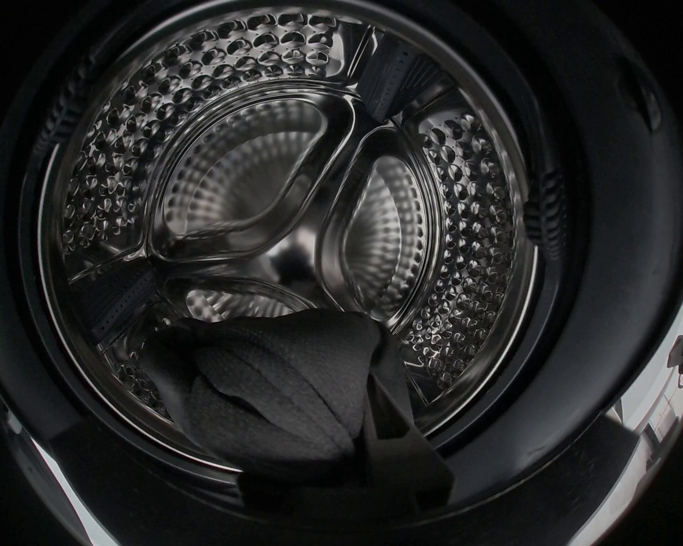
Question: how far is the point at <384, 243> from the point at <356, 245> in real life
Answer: 5.7 cm

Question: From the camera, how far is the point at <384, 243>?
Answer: 30.8 cm

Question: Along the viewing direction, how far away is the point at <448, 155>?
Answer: 20.4 cm

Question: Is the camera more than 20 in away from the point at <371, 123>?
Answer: No

